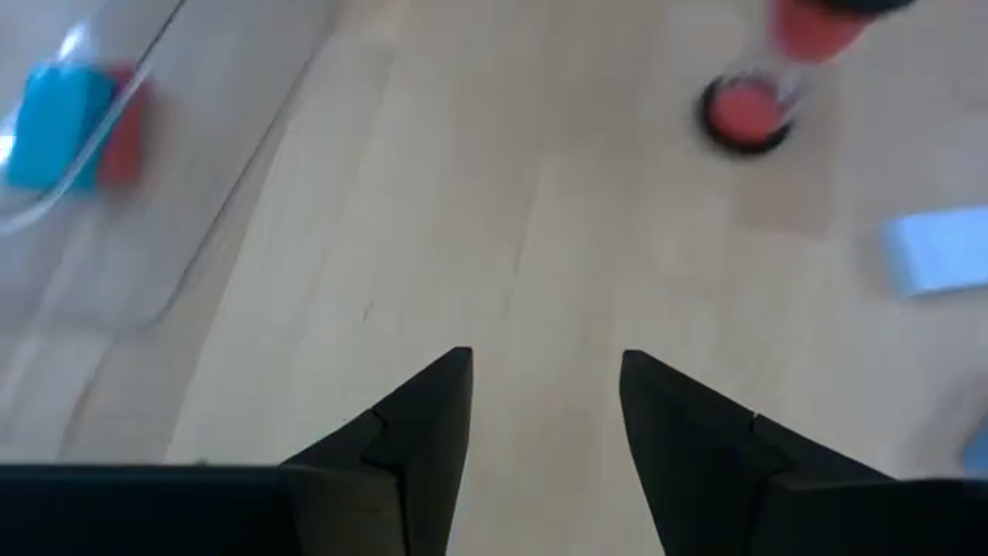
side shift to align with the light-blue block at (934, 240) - Right: 0.18 metres.
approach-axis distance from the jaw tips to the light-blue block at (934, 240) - 0.11 metres.
